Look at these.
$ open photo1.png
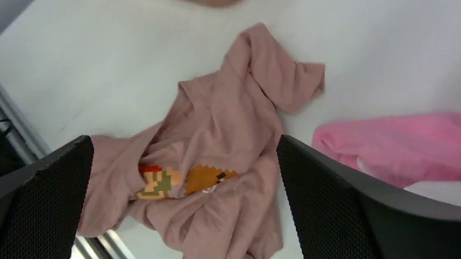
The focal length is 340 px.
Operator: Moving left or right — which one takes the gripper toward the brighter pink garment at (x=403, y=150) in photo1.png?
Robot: right
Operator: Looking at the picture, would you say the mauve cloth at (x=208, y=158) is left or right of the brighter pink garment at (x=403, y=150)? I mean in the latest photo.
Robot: left
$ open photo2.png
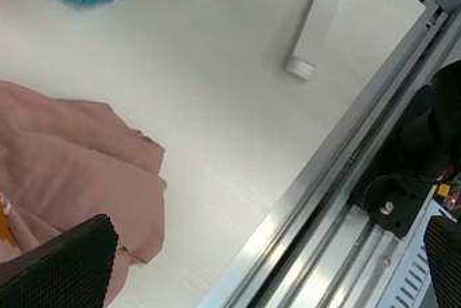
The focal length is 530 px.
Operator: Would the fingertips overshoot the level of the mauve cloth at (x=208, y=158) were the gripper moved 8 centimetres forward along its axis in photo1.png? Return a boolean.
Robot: false
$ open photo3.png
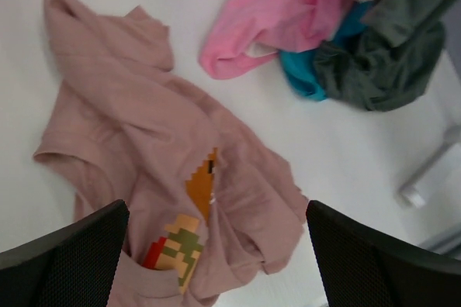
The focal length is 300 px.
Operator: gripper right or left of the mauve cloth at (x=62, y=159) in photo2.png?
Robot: right
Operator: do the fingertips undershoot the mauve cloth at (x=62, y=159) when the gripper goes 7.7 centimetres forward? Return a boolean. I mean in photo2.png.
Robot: true
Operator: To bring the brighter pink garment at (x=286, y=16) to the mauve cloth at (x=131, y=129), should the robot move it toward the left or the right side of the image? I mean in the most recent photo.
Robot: left
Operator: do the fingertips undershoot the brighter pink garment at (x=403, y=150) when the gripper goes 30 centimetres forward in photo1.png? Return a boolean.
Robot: false
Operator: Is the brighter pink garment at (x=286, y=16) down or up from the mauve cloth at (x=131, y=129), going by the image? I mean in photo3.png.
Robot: up
